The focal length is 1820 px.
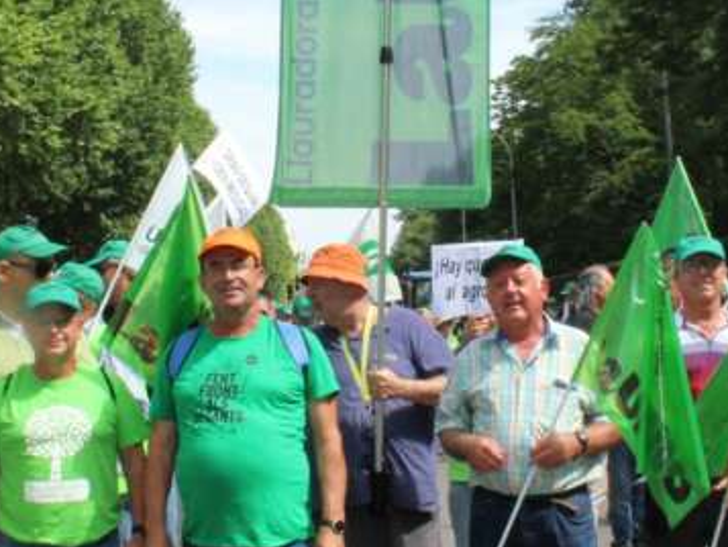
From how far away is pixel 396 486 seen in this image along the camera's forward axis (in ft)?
22.6

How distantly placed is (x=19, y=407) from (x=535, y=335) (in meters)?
1.79

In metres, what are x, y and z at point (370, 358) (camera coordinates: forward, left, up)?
(6.90, -0.02, -0.32)

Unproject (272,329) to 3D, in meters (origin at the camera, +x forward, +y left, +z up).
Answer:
(6.11, 0.31, -0.19)

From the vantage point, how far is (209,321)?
6150 mm

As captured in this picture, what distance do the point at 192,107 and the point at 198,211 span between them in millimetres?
69104

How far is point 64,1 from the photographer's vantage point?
5154 centimetres

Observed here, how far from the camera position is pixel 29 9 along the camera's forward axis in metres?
44.5

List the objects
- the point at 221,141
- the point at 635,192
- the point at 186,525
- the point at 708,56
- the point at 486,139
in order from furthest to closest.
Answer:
1. the point at 635,192
2. the point at 708,56
3. the point at 221,141
4. the point at 486,139
5. the point at 186,525

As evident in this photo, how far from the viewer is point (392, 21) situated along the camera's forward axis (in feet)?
23.7

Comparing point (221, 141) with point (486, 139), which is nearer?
point (486, 139)

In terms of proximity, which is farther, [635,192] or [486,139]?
[635,192]

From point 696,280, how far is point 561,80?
199 feet

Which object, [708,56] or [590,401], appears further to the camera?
[708,56]

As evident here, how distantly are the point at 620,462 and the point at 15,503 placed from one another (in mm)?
6015

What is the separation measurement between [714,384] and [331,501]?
6.13 ft

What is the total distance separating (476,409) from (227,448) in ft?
3.07

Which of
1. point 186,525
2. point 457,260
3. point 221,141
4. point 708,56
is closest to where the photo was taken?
point 186,525

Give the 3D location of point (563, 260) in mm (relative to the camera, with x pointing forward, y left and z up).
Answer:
(69532, -7622, 514)

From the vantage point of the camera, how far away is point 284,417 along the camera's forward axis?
5.98 meters

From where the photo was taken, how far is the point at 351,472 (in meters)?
6.94

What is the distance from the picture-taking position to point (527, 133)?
67.8 metres

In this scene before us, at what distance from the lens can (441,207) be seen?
731cm
